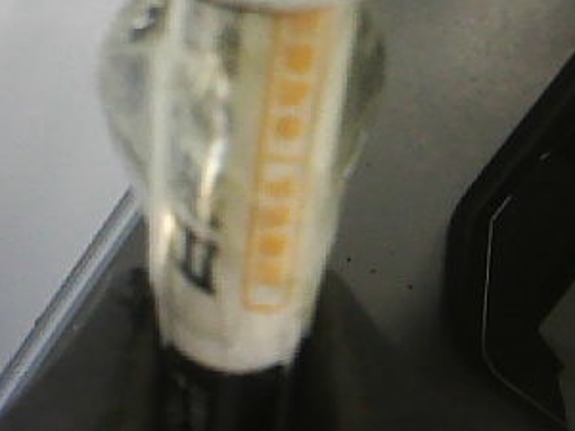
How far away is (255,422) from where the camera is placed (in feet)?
0.364

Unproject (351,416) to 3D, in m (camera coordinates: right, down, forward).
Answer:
(0.006, 0.018, 0.090)

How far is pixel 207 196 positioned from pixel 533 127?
3.186 ft

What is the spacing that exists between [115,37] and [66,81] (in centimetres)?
23.0

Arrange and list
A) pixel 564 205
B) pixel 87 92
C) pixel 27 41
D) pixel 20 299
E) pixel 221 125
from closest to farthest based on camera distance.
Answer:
pixel 221 125, pixel 27 41, pixel 87 92, pixel 20 299, pixel 564 205

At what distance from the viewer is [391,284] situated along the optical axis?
108.8 centimetres

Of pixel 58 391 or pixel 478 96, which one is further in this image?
pixel 478 96

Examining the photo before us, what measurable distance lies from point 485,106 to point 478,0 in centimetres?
11.7

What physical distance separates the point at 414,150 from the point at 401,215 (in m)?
0.075

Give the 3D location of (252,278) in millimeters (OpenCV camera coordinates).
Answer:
(-4, 7, 99)

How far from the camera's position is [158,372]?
0.349ft

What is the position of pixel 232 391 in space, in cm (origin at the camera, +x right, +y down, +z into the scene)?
(-0.6, 2.0, 10.8)

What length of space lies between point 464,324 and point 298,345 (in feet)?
3.094

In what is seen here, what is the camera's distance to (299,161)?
0.093 m

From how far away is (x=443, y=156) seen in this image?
3.500 ft

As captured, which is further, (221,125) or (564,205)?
(564,205)

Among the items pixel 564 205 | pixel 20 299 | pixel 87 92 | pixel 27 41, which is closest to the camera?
pixel 27 41

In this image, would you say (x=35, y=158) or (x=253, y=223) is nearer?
(x=253, y=223)

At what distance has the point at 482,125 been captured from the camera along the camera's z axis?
106.0cm

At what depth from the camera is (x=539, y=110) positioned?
103.3 centimetres

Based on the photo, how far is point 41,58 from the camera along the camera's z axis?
308 mm

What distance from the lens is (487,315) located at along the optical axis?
962 mm

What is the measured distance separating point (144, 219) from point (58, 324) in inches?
2.28
